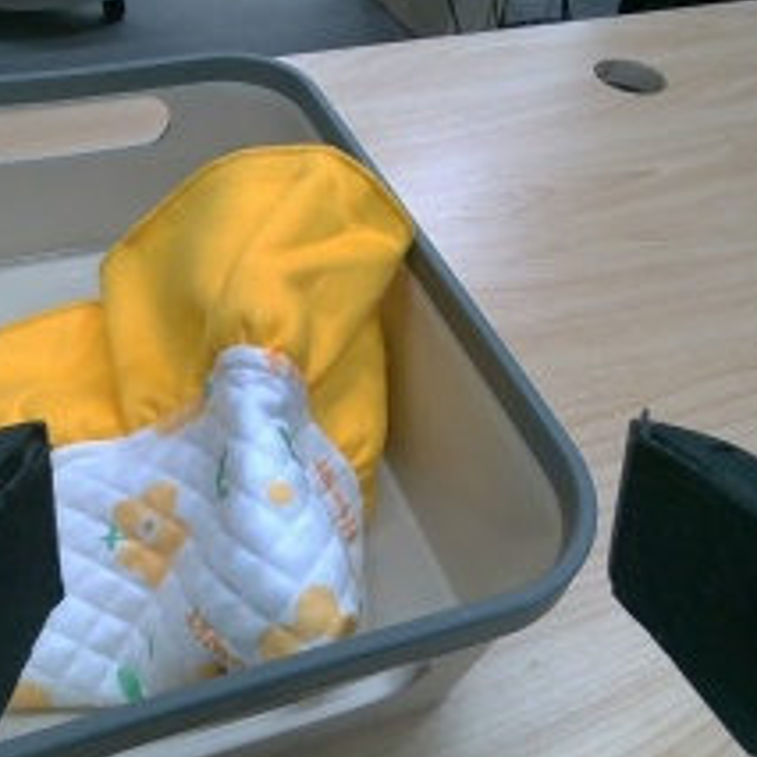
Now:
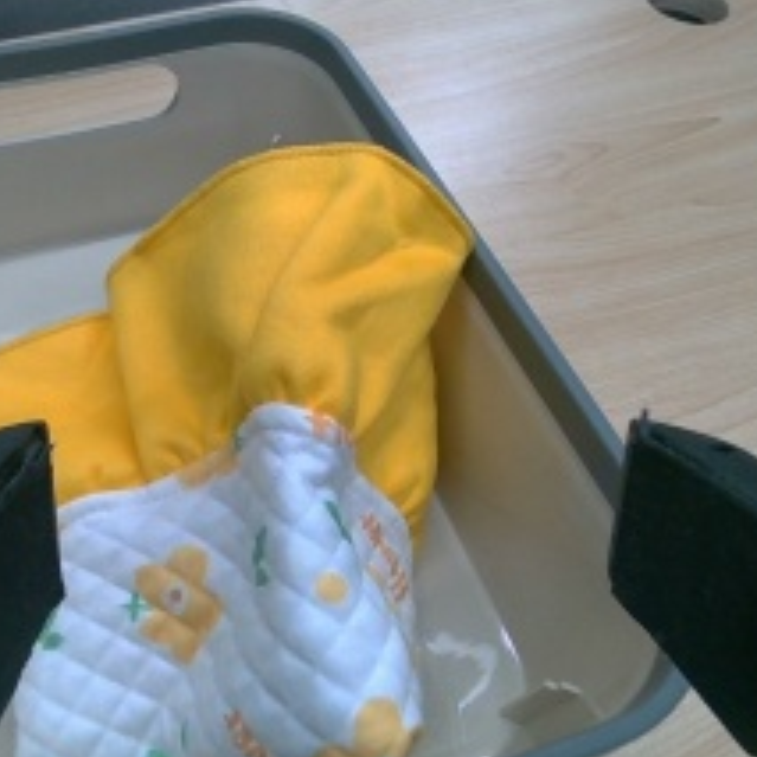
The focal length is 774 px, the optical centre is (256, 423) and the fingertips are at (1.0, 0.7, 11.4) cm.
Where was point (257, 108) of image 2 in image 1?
[238, 137]
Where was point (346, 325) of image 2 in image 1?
[301, 286]
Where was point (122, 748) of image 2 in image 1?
[95, 664]
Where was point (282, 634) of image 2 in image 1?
[237, 534]
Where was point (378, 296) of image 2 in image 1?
[329, 266]
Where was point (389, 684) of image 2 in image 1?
[328, 576]
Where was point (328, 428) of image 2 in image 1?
[282, 366]
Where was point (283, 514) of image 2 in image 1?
[241, 434]
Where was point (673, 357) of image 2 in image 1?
[609, 364]
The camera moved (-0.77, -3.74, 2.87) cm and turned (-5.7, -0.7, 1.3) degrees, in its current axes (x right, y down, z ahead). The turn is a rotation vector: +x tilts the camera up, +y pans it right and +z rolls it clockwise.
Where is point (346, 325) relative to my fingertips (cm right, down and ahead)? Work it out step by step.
In image 1: (301, 286)
Lens distortion: small
With the camera's turn undone = (301, 286) rotated by (5.7, 0.7, -1.3) degrees = (308, 204)
Disparity in y = 204 - 325 = -121 px
Pixels from centre = 204 - 423 = -219 px
Depth = (focal length * move down - pixels from centre * move ahead) / disparity = (774 * (-3.74) - (-219) * 2.87) / (-121) = (-2894.76 - (-628.53)) / (-121) = -2266.23 / (-121) = 18.7 cm
Right of the camera = (x - centre x) * depth / focal length = (346 - 256) * 18.7 / 774 = 2.2 cm
Down from the camera = (y - centre y) * depth / focal length = (325 - 423) * 18.7 / 774 = -2.4 cm
Offset = (right, down, depth) - fingertips = (2.2, -2.4, 18.7) - (1.0, 0.7, 11.4) = (1.2, -3.1, 7.3) cm
If I closed now, would that point be between the fingertips? no
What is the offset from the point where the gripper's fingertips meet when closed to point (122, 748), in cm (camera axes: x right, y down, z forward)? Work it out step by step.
In image 1: (95, 664)
Lens distortion: small
With the camera's turn undone = (95, 664) rotated by (5.7, 0.7, -1.3) degrees = (113, 585)
Disparity in y = 585 - 748 = -163 px
Pixels from centre = 585 - 423 = 162 px
Depth = (focal length * move down - pixels from centre * move ahead) / disparity = (774 * (-3.74) - 162 * 2.87) / (-163) = (-2894.76 - 464.94) / (-163) = -3359.7 / (-163) = 20.6 cm
Right of the camera = (x - centre x) * depth / focal length = (122 - 256) * 20.6 / 774 = -3.6 cm
Down from the camera = (y - centre y) * depth / focal length = (748 - 423) * 20.6 / 774 = 8.6 cm
Offset = (right, down, depth) - fingertips = (-3.6, 8.6, 20.6) - (1.0, 0.7, 11.4) = (-4.6, 7.9, 9.2) cm
If I closed now, would that point be between the fingertips? no
